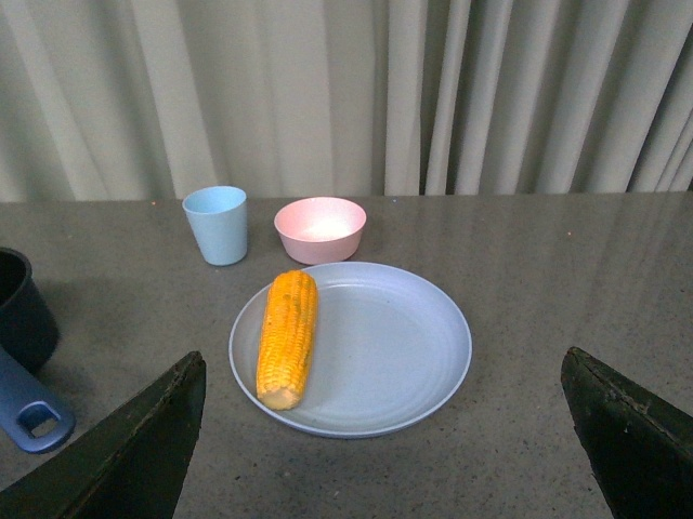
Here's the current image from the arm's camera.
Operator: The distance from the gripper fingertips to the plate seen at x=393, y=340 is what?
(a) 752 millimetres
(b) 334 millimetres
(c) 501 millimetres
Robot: (b)
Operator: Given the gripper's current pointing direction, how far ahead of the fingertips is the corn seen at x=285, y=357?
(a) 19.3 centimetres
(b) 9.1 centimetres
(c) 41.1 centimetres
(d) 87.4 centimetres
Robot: (a)
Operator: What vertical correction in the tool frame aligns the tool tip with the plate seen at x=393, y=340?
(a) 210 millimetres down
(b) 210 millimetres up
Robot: (a)
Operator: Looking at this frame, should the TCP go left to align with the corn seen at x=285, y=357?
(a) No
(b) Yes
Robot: (b)
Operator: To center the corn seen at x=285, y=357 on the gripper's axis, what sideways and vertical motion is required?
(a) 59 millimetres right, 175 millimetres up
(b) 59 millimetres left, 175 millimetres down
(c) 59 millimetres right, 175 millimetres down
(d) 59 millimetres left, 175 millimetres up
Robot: (b)
